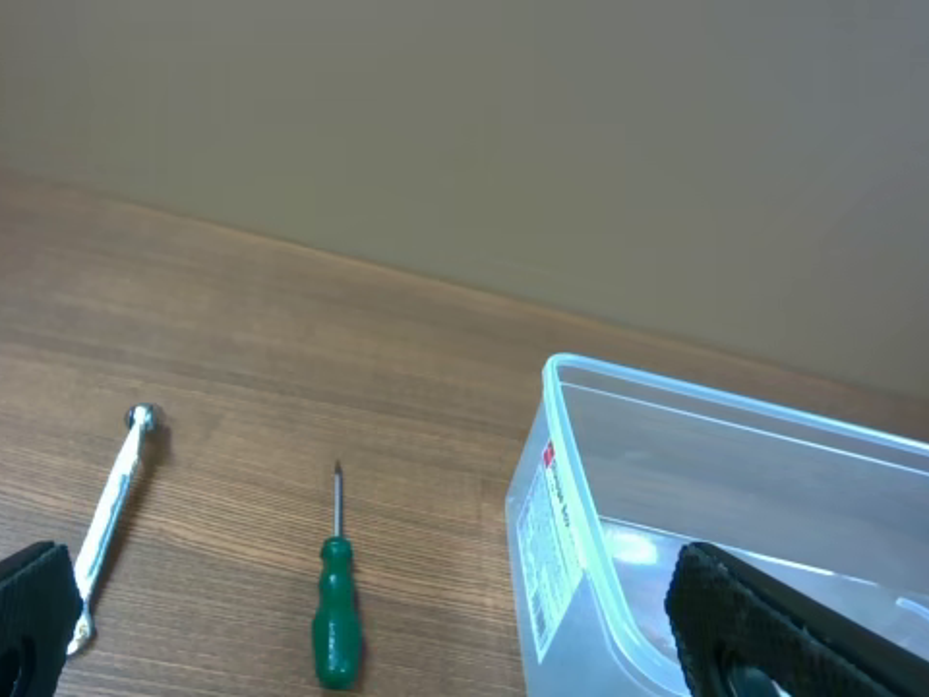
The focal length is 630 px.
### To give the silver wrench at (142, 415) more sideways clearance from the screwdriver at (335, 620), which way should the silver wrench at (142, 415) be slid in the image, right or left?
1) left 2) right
1) left

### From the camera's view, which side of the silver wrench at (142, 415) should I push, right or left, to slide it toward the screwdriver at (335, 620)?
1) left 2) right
1) left

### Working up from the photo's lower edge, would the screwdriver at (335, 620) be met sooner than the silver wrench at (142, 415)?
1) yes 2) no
1) yes

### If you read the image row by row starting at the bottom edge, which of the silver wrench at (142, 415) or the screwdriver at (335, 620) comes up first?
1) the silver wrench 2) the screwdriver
2) the screwdriver

